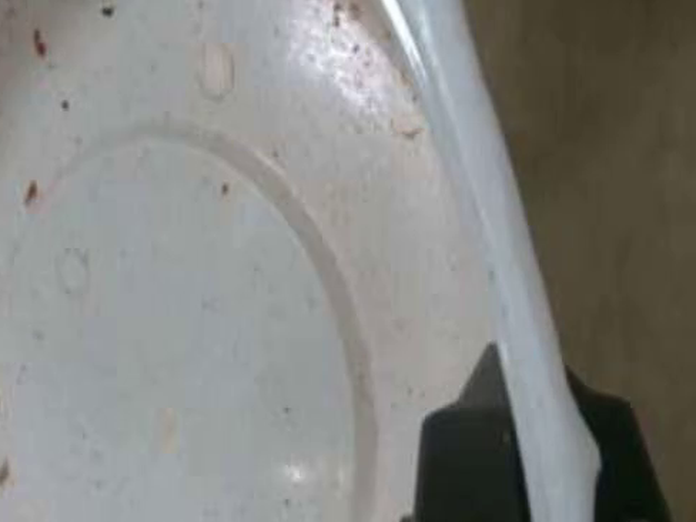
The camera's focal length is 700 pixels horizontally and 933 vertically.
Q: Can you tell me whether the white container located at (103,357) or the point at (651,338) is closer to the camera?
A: The white container located at (103,357)
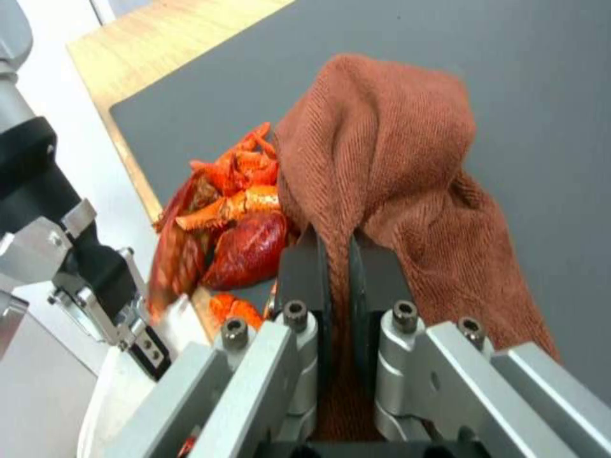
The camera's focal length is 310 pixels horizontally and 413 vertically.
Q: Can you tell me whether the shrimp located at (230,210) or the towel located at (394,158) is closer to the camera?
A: The towel
